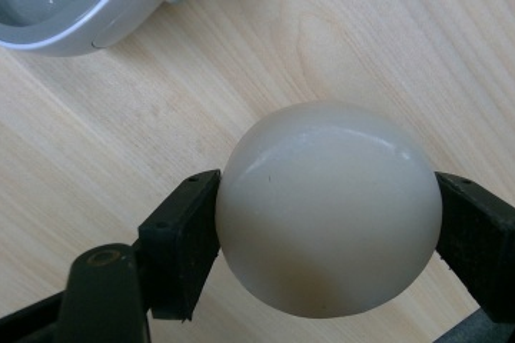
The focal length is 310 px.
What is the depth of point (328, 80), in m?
0.163
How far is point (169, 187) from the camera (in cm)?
17.3
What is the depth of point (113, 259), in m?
0.063
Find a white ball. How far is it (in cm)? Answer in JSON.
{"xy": [328, 216], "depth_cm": 7.6}
